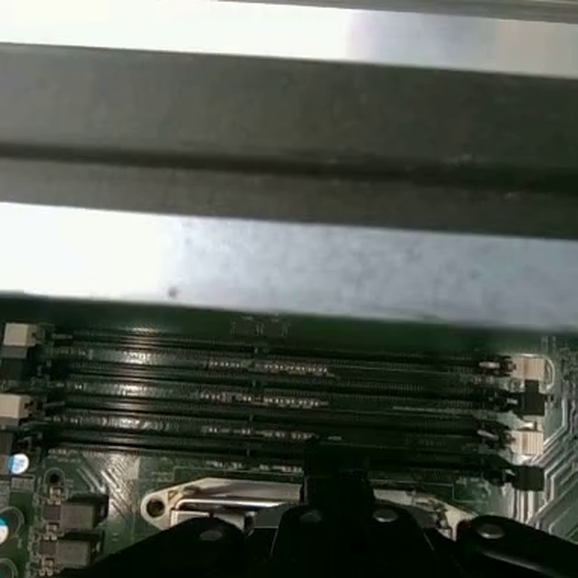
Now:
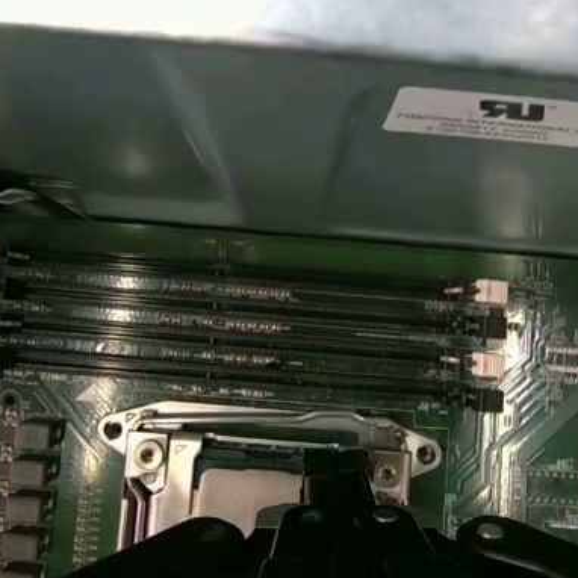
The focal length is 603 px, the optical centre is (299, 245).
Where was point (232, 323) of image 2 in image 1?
[270, 399]
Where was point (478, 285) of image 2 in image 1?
[514, 361]
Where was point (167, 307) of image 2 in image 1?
[206, 385]
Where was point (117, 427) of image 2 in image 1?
[159, 504]
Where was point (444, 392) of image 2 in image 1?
[482, 467]
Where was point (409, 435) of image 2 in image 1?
[449, 509]
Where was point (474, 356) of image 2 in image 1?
[512, 432]
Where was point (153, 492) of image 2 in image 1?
hidden
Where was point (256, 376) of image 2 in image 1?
[295, 452]
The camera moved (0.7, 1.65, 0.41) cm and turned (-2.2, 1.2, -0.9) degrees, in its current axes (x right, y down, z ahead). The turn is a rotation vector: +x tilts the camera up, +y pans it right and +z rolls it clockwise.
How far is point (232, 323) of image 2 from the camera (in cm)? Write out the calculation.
Same point in image 1: (270, 399)
Lens distortion: small
Corrected for the turn = (270, 399) rotated by (2.2, -1.2, 0.9) degrees = (255, 374)
Shift in y = 374 − 323 = 51 px
Pixels from centre = 374 − 245 = 129 px
Depth = (focal length × move down − pixels from centre × move ahead) / shift = (603 × 1.65 − 129 × 0.41) / 51 = (994.95 − 52.89) / 51 = 942.06 / 51 = 18.5 cm
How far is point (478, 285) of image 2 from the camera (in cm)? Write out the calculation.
Same point in image 1: (514, 361)
Lens distortion: small
Corrected for the turn = (514, 361) rotated by (2.2, -1.2, 0.9) degrees = (497, 340)
Shift in y = 340 − 285 = 55 px
Pixels from centre = 340 − 245 = 95 px
Depth = (focal length × move down − pixels from centre × move ahead) / shift = (603 × 1.65 − 95 × 0.41) / 55 = (994.95 − 38.95) / 55 = 956 / 55 = 17.4 cm
